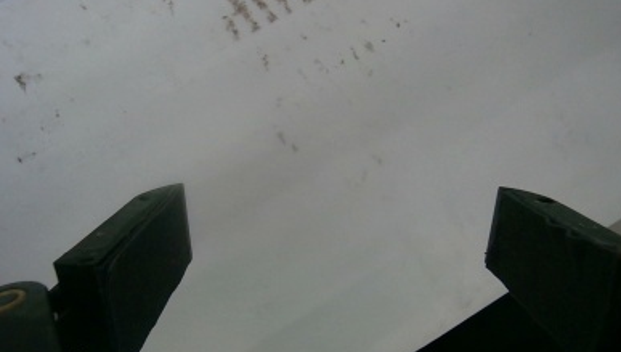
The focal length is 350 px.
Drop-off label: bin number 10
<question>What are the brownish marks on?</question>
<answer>The pale, whitish surface</answer>
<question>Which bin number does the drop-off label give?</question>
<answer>Bin number 10</answer>
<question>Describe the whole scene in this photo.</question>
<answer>Two dark gripper jaws stand apart in front of a pale, whitish surface. The surface has scattered brownish marks, mostly towards the top and upper left. A black area shows at the bottom right.</answer>
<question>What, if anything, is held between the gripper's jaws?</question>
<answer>The gripper is not holding anything.</answer>
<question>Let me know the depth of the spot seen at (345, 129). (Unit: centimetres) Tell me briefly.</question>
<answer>Its depth is about 21.2 centimeters.</answer>
